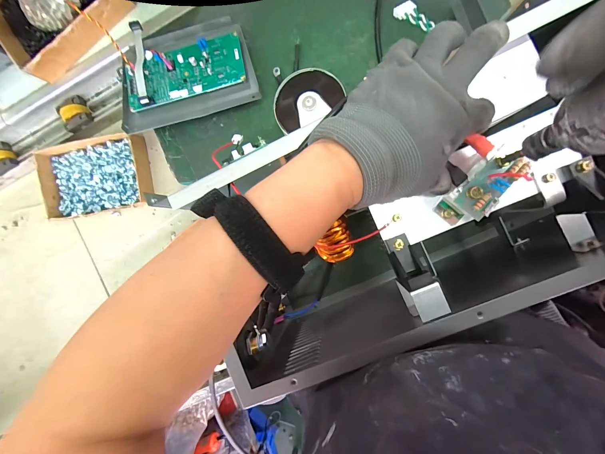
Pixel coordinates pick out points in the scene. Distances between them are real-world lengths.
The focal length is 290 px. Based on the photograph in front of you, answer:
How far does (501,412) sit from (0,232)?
0.957 metres

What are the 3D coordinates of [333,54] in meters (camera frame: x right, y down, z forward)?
(0.050, -0.280, 0.467)

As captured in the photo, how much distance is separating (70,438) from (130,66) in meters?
0.531

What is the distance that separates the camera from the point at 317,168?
17.5 cm

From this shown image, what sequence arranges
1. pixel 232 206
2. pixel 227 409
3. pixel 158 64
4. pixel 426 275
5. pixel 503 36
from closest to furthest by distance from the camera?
pixel 232 206, pixel 503 36, pixel 426 275, pixel 158 64, pixel 227 409

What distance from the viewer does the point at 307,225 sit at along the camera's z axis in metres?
0.168

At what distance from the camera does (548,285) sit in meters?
0.228

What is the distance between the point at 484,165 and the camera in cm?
25.0

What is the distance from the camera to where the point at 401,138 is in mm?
183

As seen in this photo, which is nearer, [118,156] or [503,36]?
[503,36]

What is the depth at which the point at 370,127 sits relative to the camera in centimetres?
18.3

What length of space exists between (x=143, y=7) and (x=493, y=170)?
0.616m

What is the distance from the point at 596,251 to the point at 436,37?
0.259m

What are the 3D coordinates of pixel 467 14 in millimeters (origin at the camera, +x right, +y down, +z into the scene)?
(244, -314, 425)

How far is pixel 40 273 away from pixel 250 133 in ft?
1.950

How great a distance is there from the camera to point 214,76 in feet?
1.504

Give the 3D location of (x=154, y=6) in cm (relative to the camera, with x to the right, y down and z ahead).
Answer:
(-26.0, -38.8, 50.7)

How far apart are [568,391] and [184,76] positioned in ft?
1.838

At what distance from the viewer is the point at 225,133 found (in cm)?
49.1

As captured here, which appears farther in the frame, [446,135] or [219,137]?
[219,137]

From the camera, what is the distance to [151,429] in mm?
145

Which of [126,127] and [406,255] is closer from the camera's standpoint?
[406,255]

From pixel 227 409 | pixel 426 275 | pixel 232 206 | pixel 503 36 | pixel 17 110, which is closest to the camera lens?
pixel 232 206
